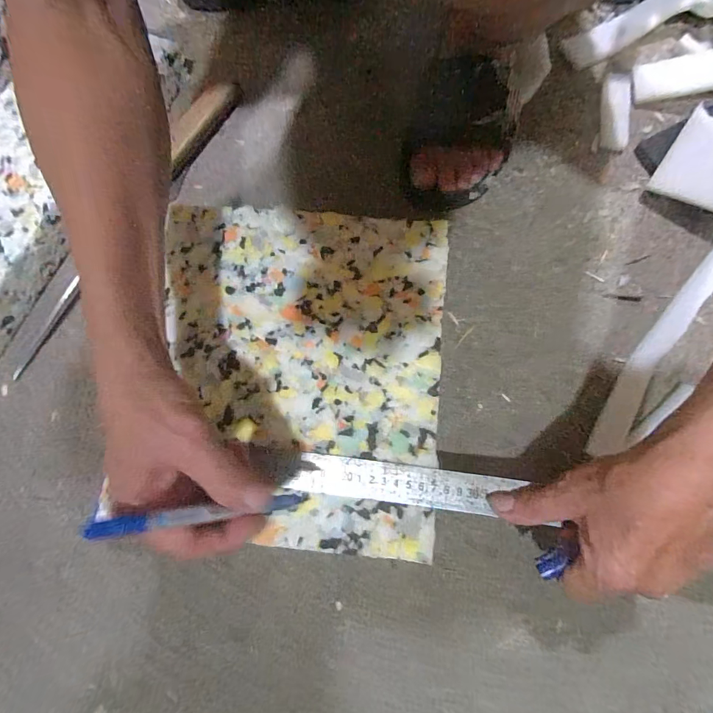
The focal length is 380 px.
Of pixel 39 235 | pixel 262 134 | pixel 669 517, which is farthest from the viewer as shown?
pixel 262 134

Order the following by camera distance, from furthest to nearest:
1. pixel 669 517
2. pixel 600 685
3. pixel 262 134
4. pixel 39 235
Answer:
pixel 262 134 > pixel 39 235 > pixel 600 685 > pixel 669 517

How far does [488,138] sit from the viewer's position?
40.2 centimetres

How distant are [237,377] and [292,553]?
0.531 ft

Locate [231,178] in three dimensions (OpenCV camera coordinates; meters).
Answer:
(-0.145, -0.207, 0.443)

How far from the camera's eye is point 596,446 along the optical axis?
0.336 m

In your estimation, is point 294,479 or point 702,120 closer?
point 294,479

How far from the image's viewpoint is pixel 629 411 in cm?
34.8

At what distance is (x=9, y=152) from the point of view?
1.340ft

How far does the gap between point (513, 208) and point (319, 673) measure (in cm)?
48.2

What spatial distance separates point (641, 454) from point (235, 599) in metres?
0.327

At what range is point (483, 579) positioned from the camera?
32.3 cm

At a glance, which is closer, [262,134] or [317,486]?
[317,486]

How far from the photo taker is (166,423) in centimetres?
20.3

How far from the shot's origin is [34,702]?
0.300 meters

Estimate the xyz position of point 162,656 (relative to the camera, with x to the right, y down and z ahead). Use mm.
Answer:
(-163, 251, 310)

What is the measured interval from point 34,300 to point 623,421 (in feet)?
1.951

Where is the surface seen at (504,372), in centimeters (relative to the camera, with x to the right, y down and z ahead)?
(14.5, 1.6, 37.5)

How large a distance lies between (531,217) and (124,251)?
391mm

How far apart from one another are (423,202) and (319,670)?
453 mm

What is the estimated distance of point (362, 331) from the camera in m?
0.343

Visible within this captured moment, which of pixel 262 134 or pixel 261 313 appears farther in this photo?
pixel 262 134

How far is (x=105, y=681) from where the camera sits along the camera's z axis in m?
0.306
